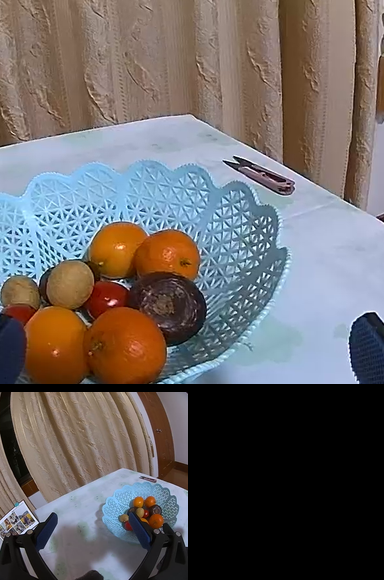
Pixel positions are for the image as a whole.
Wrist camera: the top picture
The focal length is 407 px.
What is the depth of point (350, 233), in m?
0.29
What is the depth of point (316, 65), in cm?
81.8
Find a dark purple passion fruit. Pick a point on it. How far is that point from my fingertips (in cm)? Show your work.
Where the fingertips would meet: at (187, 317), depth ~ 12.9 cm
Dark purple passion fruit: at (168, 304), depth ~ 20.3 cm
Ahead = object depth - fingertip depth = 20.3 - 12.9 = 7.4 cm
Right of the fingertips ~ -0.9 cm
Down from the fingertips ~ 1.4 cm
Straight-line distance = sqrt(ahead**2 + right**2 + down**2) = sqrt(7.4**2 + (-0.9)**2 + 1.4**2) = 7.6 cm
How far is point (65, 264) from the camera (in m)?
0.20
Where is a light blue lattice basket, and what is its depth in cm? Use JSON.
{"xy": [69, 202], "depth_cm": 29.5}
